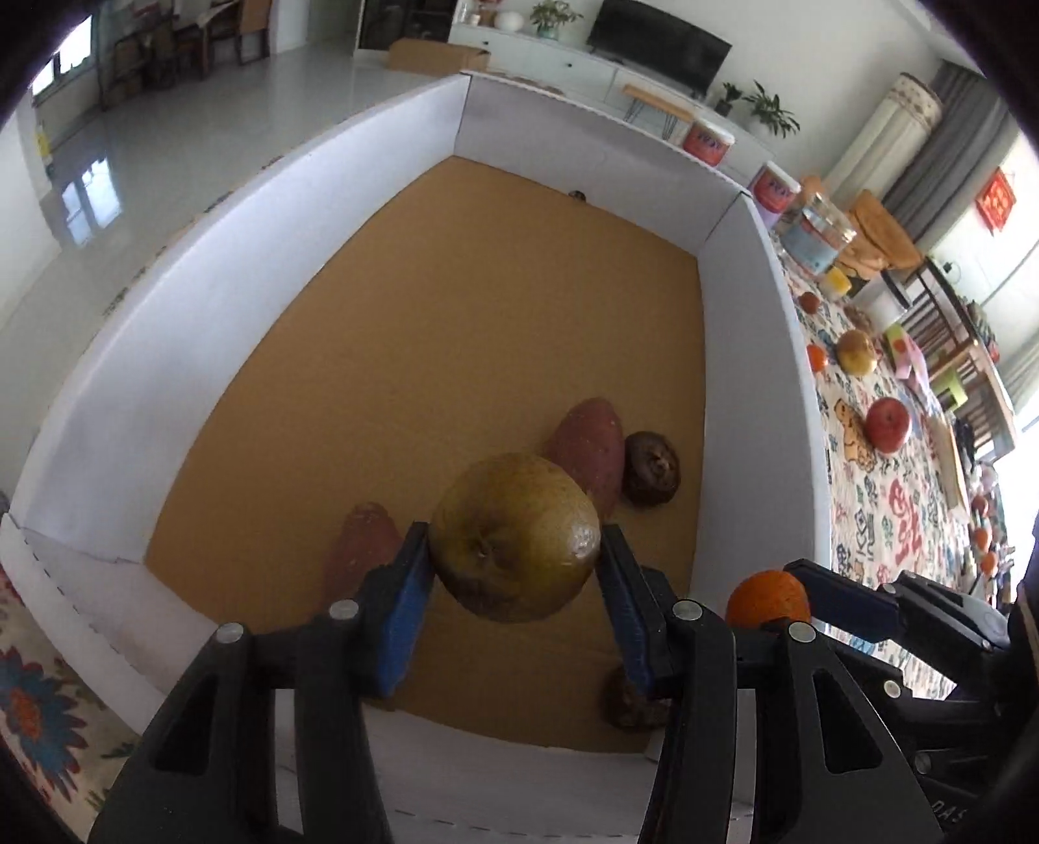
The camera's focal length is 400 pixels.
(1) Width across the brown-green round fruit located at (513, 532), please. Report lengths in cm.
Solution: I'd estimate 4.3 cm.
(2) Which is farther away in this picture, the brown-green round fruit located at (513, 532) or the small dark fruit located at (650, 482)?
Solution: The small dark fruit, by depth.
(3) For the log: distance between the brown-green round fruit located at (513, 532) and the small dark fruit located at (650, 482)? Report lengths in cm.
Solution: They're about 14.3 cm apart.
